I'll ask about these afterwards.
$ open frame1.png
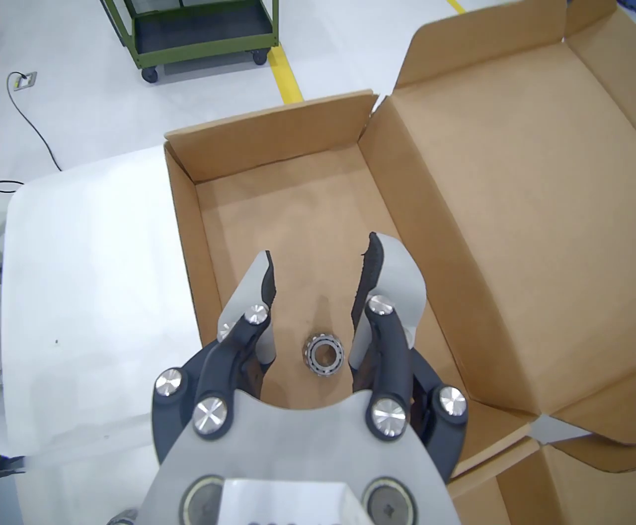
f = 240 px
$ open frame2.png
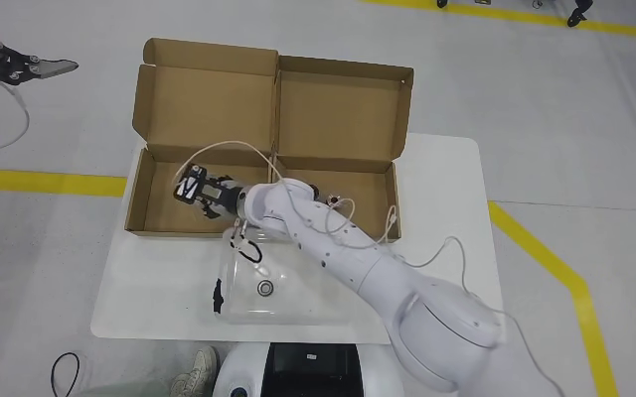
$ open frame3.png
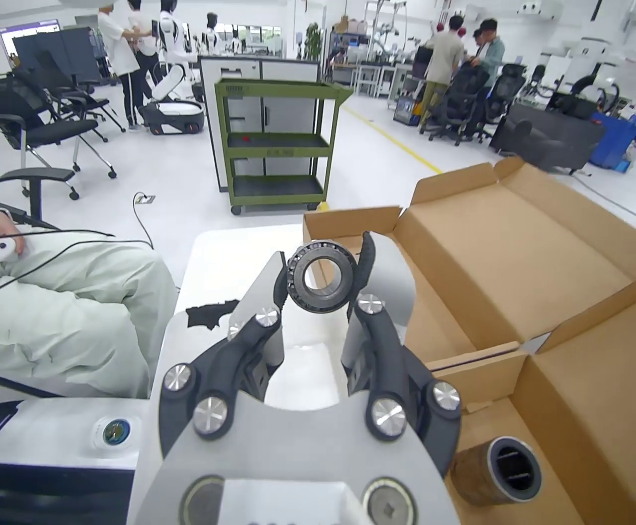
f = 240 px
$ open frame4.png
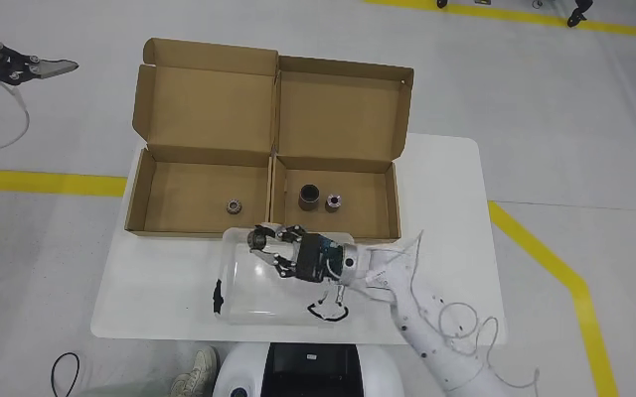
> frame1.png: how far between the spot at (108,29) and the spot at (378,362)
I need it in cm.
207 cm
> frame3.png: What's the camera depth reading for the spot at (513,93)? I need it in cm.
272 cm
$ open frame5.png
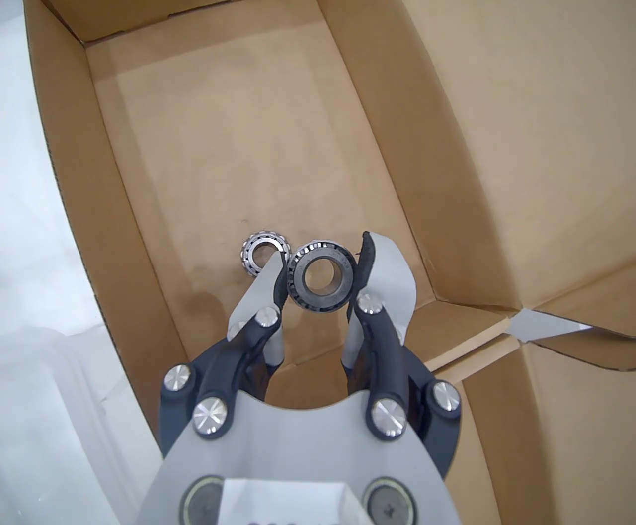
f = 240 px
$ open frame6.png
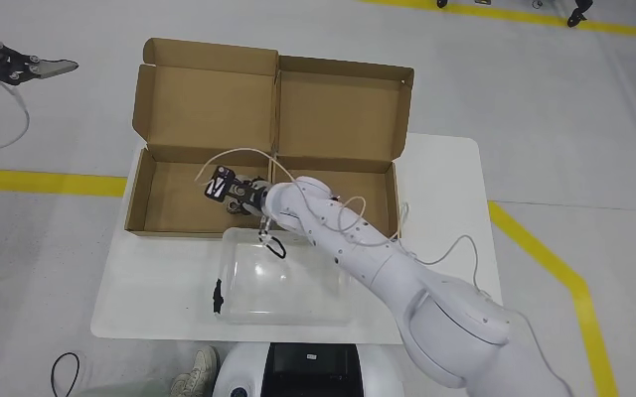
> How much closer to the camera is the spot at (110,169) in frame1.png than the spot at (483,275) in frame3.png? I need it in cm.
7 cm
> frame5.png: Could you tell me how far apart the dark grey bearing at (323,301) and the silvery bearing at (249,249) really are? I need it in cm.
7 cm
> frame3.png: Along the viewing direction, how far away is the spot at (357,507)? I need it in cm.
4 cm
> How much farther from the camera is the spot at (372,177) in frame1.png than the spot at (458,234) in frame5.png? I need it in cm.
12 cm
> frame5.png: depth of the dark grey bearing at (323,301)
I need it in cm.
12 cm
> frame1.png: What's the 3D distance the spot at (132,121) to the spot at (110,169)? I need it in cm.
103 cm
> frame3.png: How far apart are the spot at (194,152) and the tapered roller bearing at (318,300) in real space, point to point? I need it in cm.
285 cm
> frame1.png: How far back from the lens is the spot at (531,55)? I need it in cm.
21 cm
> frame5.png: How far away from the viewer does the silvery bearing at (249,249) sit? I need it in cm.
17 cm
